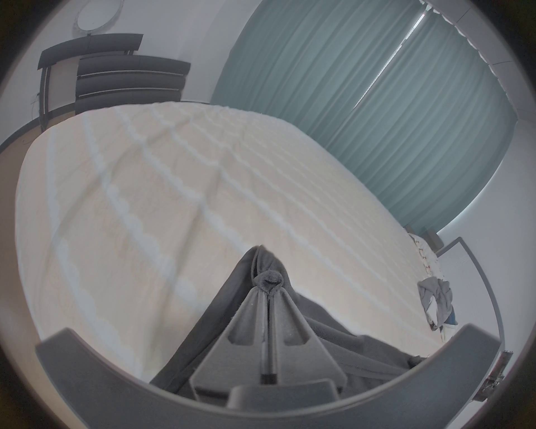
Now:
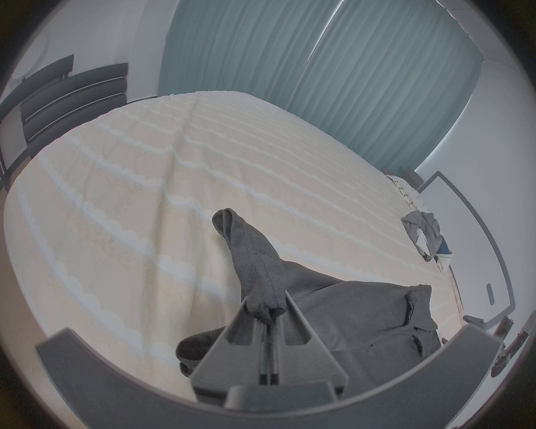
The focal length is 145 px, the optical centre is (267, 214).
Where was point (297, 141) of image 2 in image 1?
[335, 184]
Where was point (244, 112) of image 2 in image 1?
[290, 144]
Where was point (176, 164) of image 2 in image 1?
[223, 180]
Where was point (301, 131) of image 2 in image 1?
[338, 175]
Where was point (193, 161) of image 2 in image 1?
[240, 183]
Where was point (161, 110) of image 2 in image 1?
[215, 119]
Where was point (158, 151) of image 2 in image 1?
[207, 161]
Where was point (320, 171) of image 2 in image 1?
[353, 221]
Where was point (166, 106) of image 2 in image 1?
[221, 117]
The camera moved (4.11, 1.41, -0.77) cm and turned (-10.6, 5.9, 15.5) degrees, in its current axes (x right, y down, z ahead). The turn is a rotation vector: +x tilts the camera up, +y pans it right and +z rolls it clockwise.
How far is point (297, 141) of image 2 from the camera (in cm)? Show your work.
In image 1: (335, 184)
Lens distortion: too large to triangulate
Depth: about 51.5 cm
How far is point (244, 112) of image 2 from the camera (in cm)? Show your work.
In image 1: (290, 144)
Lens distortion: too large to triangulate
Depth: about 52.2 cm
